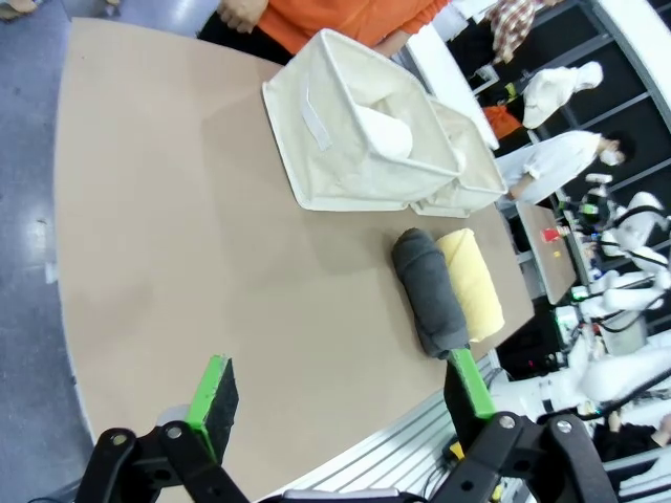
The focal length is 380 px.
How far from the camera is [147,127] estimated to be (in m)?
0.378

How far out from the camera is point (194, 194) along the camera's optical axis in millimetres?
396

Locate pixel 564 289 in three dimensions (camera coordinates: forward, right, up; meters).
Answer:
(2.218, 1.537, -0.212)

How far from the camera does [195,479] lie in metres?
0.075

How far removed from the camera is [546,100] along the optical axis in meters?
2.746

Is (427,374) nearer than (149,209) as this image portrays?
No

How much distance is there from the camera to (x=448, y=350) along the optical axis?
56.1 cm

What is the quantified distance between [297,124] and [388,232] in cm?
24.5

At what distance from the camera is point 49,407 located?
769 millimetres

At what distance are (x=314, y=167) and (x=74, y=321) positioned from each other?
0.341 metres

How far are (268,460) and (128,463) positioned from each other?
29.9cm

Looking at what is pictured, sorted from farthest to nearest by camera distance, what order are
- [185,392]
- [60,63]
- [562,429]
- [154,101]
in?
[60,63] > [154,101] > [185,392] > [562,429]

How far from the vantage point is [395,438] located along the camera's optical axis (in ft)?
2.235

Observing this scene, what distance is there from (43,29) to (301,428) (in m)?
1.721

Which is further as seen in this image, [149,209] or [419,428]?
[419,428]

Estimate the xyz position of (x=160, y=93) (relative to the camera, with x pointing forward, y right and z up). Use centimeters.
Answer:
(40.5, -21.5, 20.3)

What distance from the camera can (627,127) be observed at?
10.527 feet

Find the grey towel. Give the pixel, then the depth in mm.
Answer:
(430,291), 565 mm
